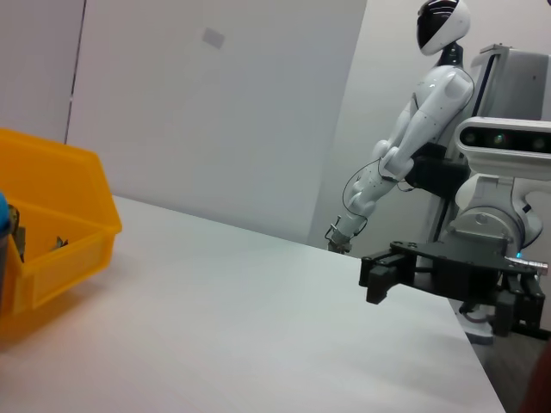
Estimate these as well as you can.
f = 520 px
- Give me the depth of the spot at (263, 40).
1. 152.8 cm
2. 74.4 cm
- 2. 74.4 cm
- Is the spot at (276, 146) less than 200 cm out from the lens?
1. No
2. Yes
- 2. Yes
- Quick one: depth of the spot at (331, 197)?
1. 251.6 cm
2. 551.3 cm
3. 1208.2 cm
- 1. 251.6 cm
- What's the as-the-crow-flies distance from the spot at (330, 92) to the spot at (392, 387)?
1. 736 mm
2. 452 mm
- 2. 452 mm
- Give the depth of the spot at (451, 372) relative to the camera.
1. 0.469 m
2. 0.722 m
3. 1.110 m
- 1. 0.469 m
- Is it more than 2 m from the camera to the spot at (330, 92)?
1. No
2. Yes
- 1. No
